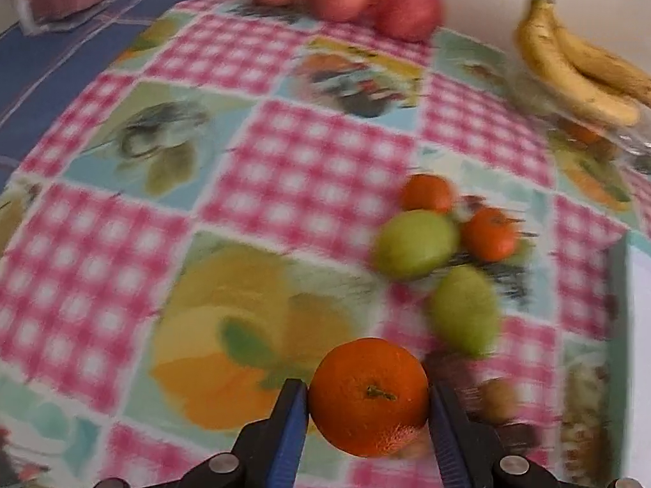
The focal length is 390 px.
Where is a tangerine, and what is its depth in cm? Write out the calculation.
Location: (369, 388)
Edge pixels: (368, 338), (368, 457)
Apparent span = 457 - 338 = 119 px
Real span ≈ 3.8 cm
Distance = focal length · real span / apparent span = 390 · 3.8 / 119 = 12.5 cm
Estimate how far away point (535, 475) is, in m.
0.072
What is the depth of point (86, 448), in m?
0.152
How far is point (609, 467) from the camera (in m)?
0.194
